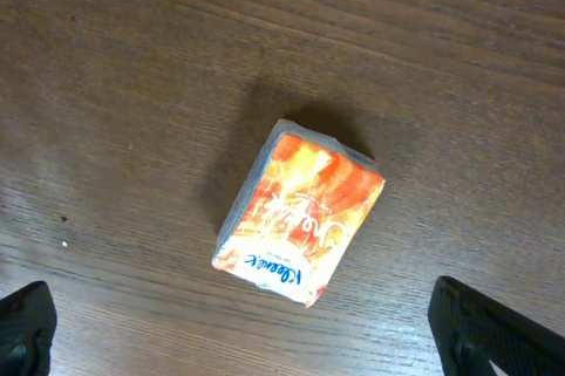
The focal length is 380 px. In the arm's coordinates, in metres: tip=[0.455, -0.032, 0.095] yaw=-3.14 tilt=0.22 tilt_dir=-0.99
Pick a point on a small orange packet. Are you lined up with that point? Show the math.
Small orange packet: at (310, 192)
Where the gripper would land: (263, 196)
Gap right in the picture ≈ 0.021 m
Gap up in the picture ≈ 0.003 m
Picture right, in the arm's axes = (cos(yaw), sin(yaw)) = (cos(-3.14), sin(-3.14)) = (-1.000, -0.002)
Picture up, in the arm's axes = (-sin(yaw), cos(yaw)) = (0.002, -1.000)
Move = gap right × picture right + gap up × picture up = 0.021 × (-1.000, -0.002) + 0.003 × (0.002, -1.000) = (-0.021, -0.003) m
Target = tip + move = (0.455, -0.032) + (-0.021, -0.003) = (0.434, -0.035) m
Distance to move = √((-0.021)² + (-0.003)²) = 0.021 m
Lined up (within 0.02 m)? 0.021 ≥ 0.02, so no
